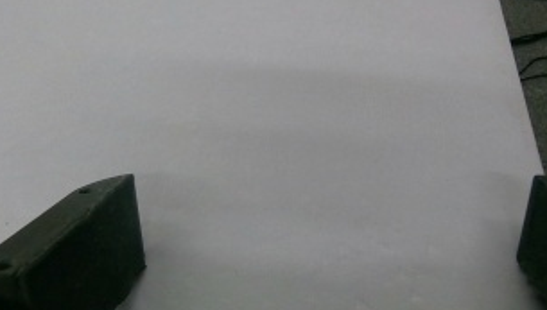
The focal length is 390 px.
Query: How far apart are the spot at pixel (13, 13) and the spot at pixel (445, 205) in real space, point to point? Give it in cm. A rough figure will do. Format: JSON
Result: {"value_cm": 20}
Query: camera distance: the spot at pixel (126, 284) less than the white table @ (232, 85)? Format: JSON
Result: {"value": true}
